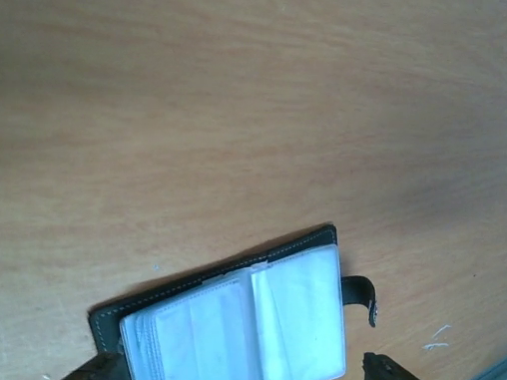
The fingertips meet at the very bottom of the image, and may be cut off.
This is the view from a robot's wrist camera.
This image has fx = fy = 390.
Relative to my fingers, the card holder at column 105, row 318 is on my left.
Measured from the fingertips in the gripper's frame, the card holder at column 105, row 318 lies 0.064 m left, 0.040 m down and 0.072 m forward.
